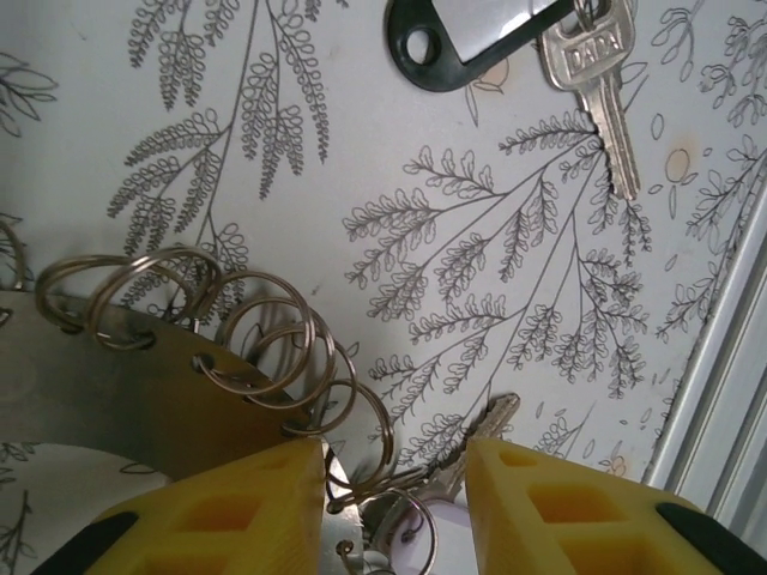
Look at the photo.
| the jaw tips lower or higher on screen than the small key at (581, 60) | lower |
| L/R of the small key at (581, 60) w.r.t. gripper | right |
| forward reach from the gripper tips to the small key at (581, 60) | 5.0 cm |
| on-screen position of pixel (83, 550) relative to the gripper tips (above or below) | below |
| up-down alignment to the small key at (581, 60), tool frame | 7.3 cm up |
